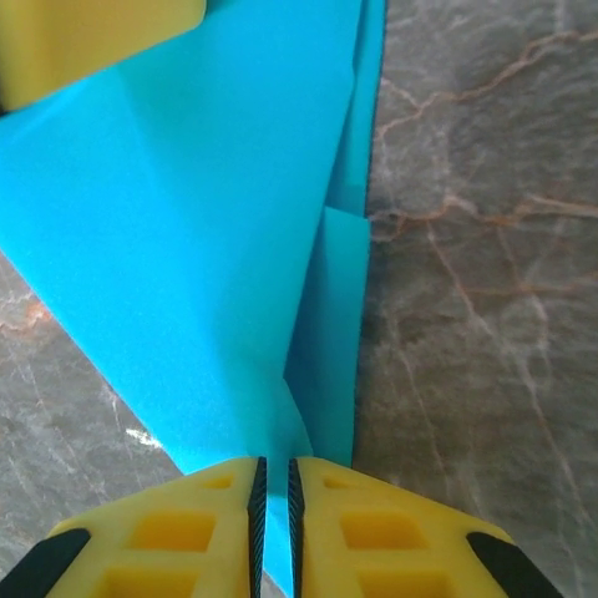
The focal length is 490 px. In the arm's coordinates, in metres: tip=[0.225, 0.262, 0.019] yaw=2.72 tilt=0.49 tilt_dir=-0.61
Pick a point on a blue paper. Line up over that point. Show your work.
Blue paper: pixel (152, 198)
Going straight down, the gripper lands at: (282, 474)
Offset right in the picture ≈ -0.026 m
Offset up in the picture ≈ 0.052 m
Picture right, in the arm's axes = (cos(yaw), sin(yaw)) = (cos(2.72), sin(2.72)) = (-0.912, 0.409)
Picture up, in the arm's axes = (-sin(yaw), cos(yaw)) = (-0.409, -0.912)
Move = offset right × picture right + offset up × picture up = -0.026 × (-0.912, 0.409) + 0.052 × (-0.409, -0.912) = (0.002, -0.058) m
New position = tip + move = (0.225, 0.262) + (0.002, -0.058) = (0.227, 0.204) m
Length of the move = √(0.002² + (-0.058)²) = 0.058 m
Lined up already (within 0.02 m)? 0.058 ≥ 0.02, so no
